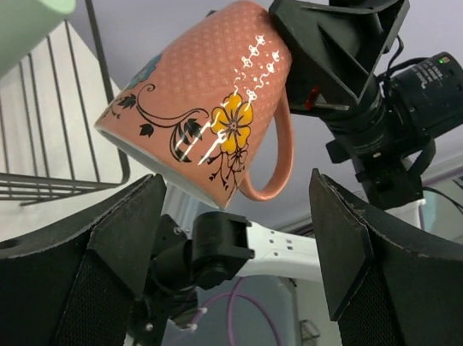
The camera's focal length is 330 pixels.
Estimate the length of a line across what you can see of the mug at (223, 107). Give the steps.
Actual size ≈ 9.8 cm
Opposite edges: (162, 53), (292, 168)
Size in the image = √((292 - 162)² + (168 - 53)²) = 174 px
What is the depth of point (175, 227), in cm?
57.2
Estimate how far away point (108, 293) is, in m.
0.10
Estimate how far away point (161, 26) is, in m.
0.61
